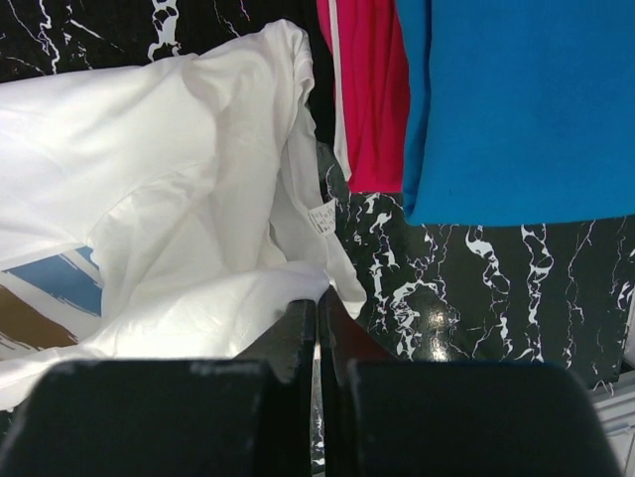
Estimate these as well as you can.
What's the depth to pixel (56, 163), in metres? around 0.260 m
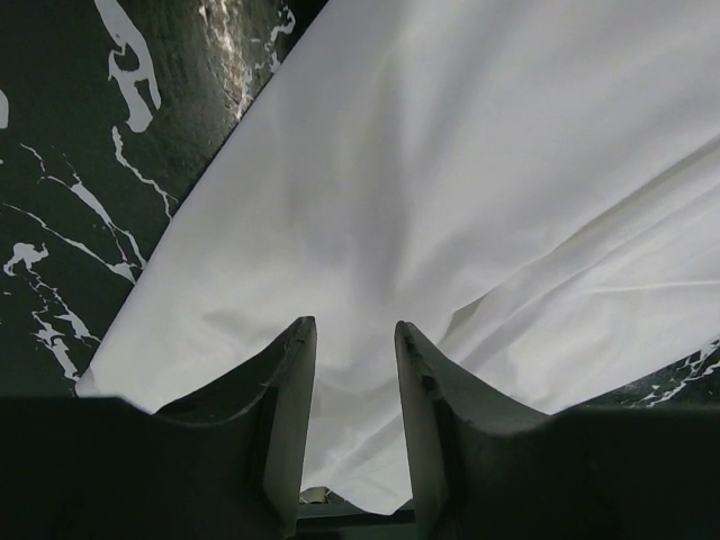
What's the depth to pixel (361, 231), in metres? around 0.154 m
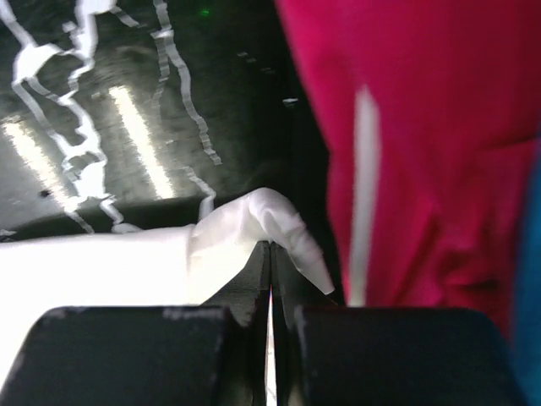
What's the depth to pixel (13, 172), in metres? around 0.128 m
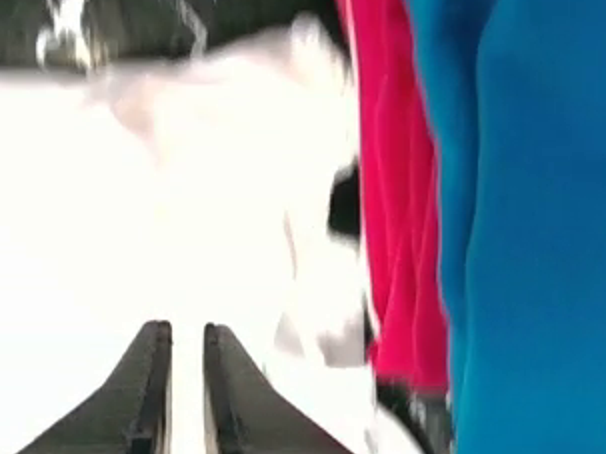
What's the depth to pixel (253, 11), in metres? around 0.259 m
